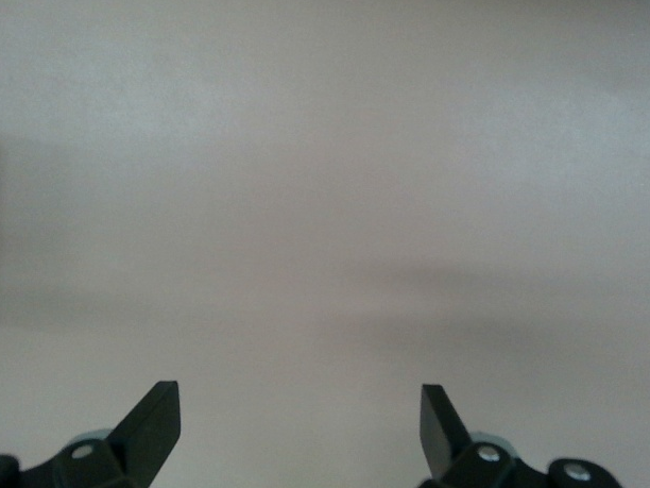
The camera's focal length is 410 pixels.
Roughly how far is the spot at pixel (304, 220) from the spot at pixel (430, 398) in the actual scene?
Somewhere around 41.5 cm.
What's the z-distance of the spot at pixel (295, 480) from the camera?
Approximately 59.4 cm.
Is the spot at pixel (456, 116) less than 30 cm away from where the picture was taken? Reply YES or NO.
NO
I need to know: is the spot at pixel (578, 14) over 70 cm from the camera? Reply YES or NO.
NO
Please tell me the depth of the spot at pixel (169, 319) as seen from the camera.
Roughly 55.2 cm.
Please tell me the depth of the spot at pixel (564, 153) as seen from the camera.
It's roughly 53.3 cm from the lens.
